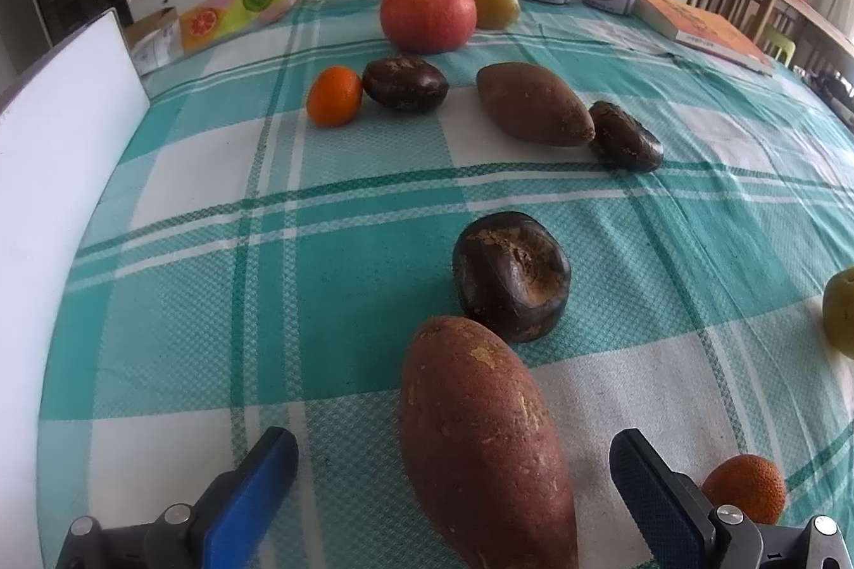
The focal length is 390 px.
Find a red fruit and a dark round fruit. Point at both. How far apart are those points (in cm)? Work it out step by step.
Red fruit: pixel (427, 14), depth ≈ 19.6 cm
Dark round fruit: pixel (512, 271), depth ≈ 11.4 cm
Difference in the image plane ≈ 18.6 cm
Depth difference = 19.6 - 11.4 = 8.2 cm
Total distance = √(difference in the image plane² + depth difference²) = √(18.6² + 8.2²) = 20.3 cm
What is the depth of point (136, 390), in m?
0.115
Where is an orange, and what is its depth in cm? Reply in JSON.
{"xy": [336, 92], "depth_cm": 16.5}
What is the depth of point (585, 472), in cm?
11.3
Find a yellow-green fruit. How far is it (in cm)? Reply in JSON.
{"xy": [497, 9], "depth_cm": 23.8}
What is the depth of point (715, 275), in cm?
15.2
